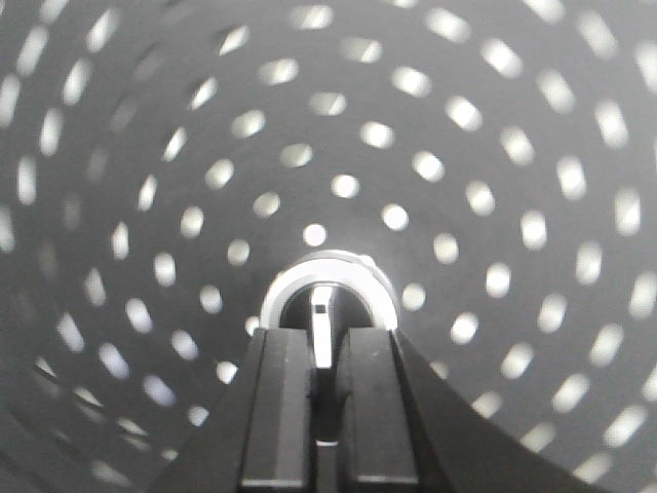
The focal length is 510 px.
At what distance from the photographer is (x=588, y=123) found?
0.14 meters

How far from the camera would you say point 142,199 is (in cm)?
15.1

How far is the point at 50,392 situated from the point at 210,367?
50 millimetres

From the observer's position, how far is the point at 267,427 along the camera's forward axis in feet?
0.25

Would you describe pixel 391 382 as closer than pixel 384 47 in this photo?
Yes

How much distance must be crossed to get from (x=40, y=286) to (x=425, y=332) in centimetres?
11.9

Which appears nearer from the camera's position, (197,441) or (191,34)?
(197,441)

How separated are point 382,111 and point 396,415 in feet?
0.29

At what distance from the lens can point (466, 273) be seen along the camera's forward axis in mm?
148

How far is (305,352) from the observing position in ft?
0.32

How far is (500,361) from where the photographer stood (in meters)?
0.15

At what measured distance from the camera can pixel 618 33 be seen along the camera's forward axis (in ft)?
0.43

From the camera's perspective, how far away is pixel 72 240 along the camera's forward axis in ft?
0.50

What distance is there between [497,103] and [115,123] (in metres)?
0.11

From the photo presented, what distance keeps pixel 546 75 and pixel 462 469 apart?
0.370 ft

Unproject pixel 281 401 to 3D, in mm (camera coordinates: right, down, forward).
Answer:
(-7, 28, 83)

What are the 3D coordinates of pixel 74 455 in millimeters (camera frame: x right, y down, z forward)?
(-78, 69, 158)

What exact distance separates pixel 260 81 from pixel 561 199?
0.298ft

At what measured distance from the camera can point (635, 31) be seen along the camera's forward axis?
133 mm

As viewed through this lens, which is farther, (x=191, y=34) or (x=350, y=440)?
(x=191, y=34)

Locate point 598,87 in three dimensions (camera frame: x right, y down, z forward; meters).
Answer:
(0.071, -0.037, 0.133)
